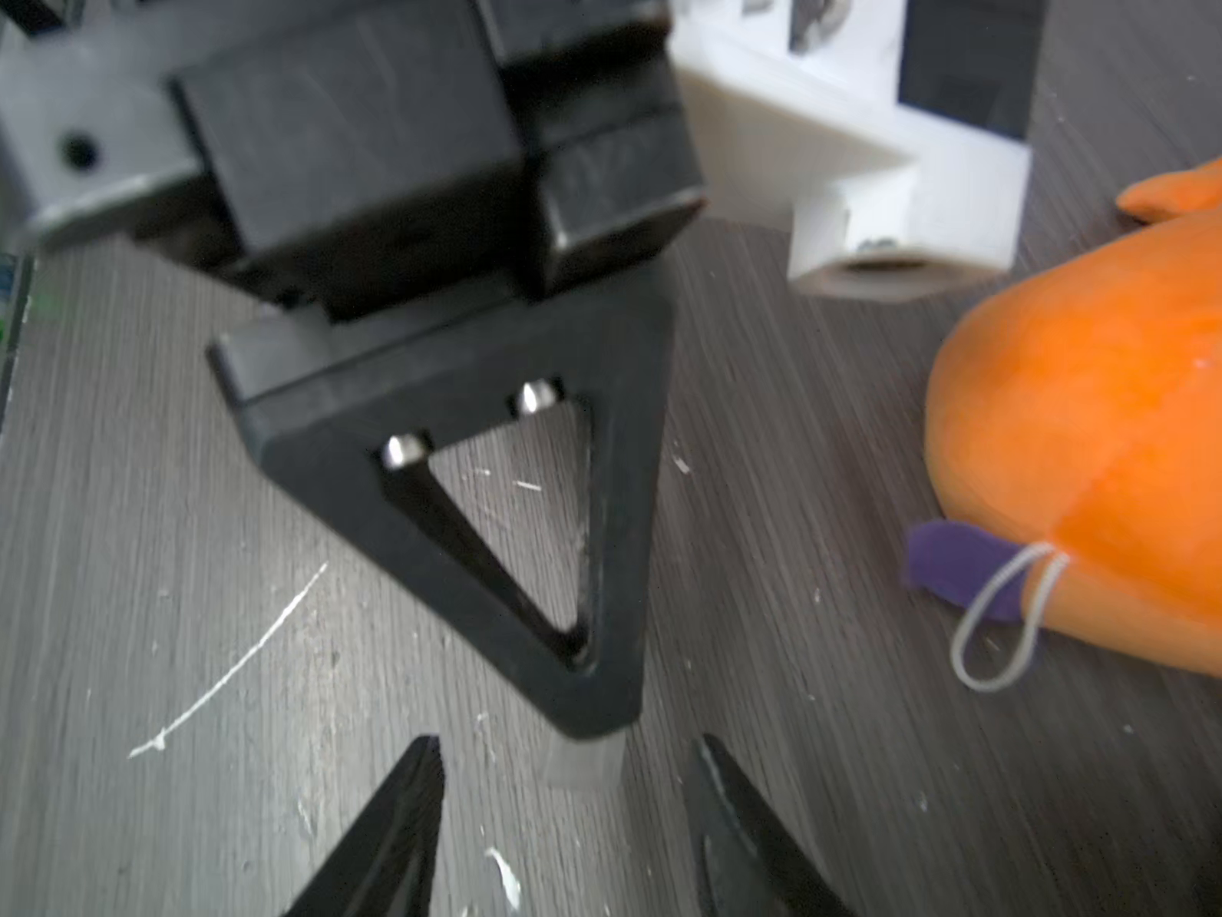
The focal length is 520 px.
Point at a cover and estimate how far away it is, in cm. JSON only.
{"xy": [583, 769], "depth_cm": 15.8}
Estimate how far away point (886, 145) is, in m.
0.08
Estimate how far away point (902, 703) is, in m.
0.16
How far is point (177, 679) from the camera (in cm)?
17.1
